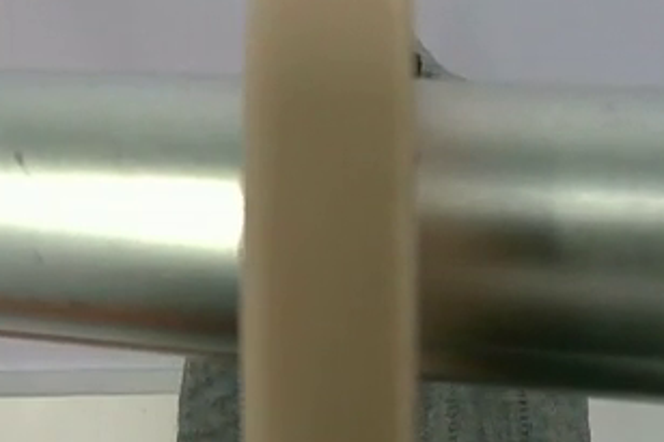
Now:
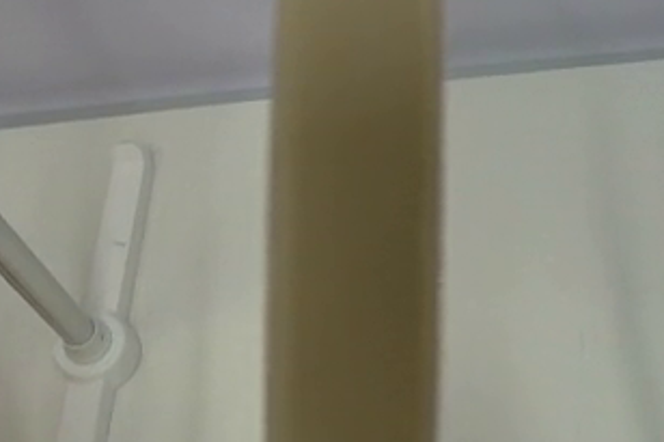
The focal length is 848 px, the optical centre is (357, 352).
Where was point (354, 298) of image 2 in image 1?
moved
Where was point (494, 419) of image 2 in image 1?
out of view
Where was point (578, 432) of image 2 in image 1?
out of view
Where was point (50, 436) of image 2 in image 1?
out of view
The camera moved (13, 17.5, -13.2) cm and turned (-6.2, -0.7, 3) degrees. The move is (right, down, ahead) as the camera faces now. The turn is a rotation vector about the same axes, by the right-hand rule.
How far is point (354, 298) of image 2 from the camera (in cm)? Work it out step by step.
Same point in image 1: it moved, so can't triangulate
Depth ≈ 4.8 cm
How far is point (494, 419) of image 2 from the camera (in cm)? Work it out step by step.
Same point in image 1: out of view, so can't triangulate
Depth ≈ 57.3 cm
